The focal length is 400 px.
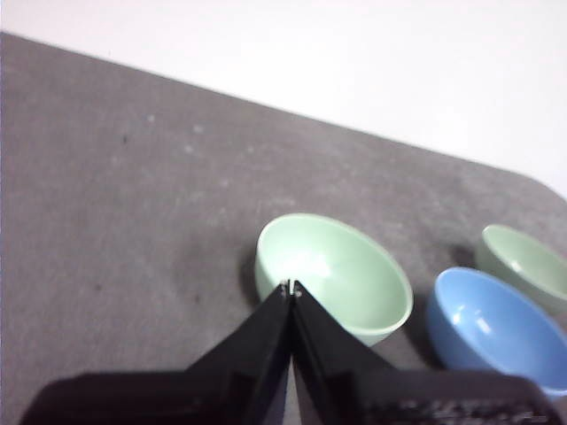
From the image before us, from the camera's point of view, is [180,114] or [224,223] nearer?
[224,223]

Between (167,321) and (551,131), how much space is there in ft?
3.536

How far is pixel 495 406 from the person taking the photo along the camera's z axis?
0.172ft

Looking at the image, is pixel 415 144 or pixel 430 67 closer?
pixel 430 67

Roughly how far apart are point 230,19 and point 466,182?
1.880ft

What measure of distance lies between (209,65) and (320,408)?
0.739m

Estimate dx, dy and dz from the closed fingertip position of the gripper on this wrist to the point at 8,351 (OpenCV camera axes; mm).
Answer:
(-167, 55, 106)

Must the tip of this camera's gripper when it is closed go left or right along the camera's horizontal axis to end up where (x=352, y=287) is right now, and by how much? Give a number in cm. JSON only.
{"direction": "right", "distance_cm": 6.0}

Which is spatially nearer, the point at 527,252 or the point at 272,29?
the point at 527,252

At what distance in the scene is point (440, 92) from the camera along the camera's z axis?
0.881 metres

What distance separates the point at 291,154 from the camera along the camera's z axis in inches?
25.46

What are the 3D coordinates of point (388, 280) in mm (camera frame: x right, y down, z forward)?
(91, 62, 371)

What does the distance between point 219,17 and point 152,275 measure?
1.734 feet

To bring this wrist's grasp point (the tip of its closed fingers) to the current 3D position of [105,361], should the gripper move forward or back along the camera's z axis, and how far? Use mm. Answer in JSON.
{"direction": "forward", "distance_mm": 123}

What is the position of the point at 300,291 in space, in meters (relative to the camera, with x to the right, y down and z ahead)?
(0.003, 0.024, 0.121)

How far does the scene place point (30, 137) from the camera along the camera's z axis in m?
0.425

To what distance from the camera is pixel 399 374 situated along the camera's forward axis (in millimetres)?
57

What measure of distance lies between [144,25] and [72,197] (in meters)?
0.425

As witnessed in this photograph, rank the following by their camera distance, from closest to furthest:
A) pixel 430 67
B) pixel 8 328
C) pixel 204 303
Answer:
pixel 8 328 → pixel 204 303 → pixel 430 67

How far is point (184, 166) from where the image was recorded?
19.50 inches

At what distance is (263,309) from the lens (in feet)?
0.354

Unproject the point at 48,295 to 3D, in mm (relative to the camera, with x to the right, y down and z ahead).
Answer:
(-167, 57, 279)

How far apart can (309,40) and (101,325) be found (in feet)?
2.100

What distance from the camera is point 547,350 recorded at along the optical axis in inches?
14.99

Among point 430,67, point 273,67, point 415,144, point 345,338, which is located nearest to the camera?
point 345,338

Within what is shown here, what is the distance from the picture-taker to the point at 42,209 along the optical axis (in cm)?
34.5

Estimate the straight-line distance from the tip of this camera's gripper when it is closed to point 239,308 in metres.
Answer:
0.213
